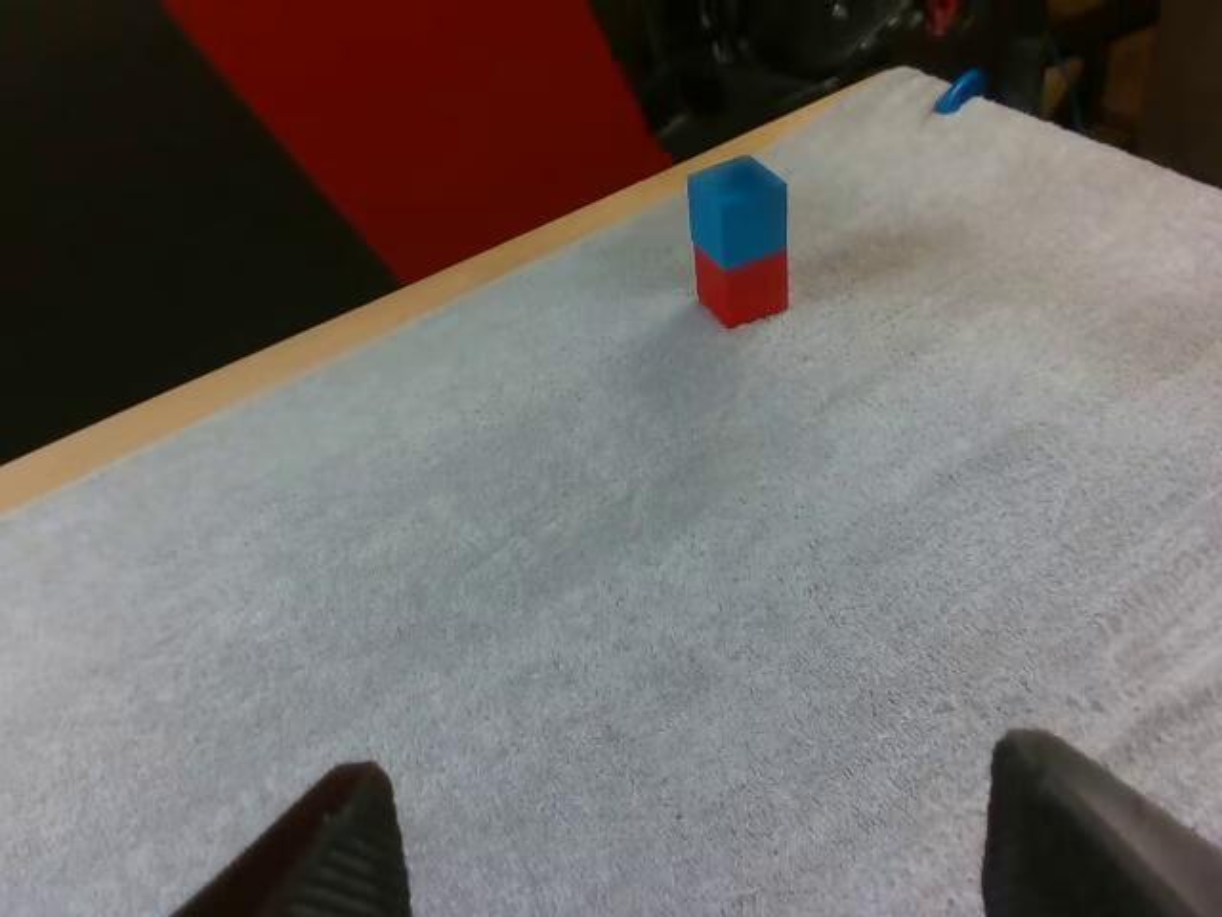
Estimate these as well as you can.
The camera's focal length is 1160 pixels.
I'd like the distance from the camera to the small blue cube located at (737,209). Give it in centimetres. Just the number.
58.5
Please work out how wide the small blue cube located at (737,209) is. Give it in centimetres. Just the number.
5.0
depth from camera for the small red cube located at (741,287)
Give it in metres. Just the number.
0.615
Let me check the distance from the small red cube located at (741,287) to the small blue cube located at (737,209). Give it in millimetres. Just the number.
46
